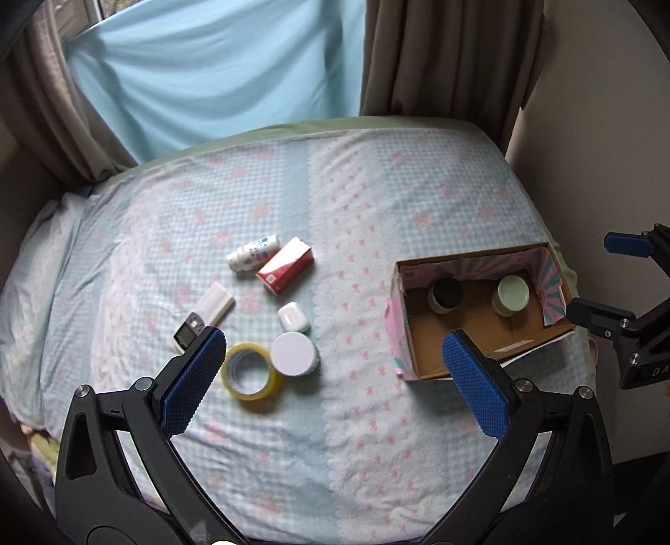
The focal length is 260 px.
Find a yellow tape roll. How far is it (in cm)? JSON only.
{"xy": [251, 371], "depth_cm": 40.1}
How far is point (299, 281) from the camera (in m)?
0.484
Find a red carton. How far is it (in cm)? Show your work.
Position in the image: (286, 268)
Edge pixels: (266, 285), (307, 244)
Size in pixels = sqrt((307 - 266)^2 + (285 - 244)^2) = 58 px
Real size: about 10.6 cm
Depth = focal length * real size / size in pixels = 260 * 10.6 / 58 = 47.5 cm
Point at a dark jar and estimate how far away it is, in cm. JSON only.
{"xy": [445, 293], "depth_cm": 39.6}
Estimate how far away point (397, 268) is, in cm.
36.9
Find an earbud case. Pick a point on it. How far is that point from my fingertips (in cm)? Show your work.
Where the fingertips would meet: pixel (335, 324), depth: about 13.1 cm
Earbud case: pixel (292, 316), depth: about 43.3 cm
Forward = object depth - fingertip depth = 43.3 - 13.1 = 30.2 cm
Right of the fingertips: about -7.3 cm
Down from the fingertips: about 6.8 cm
Straight-line distance = sqrt(forward^2 + right^2 + down^2) = sqrt(30.2^2 + (-7.3)^2 + 6.8^2) = 31.8 cm
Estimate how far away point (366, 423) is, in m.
0.346
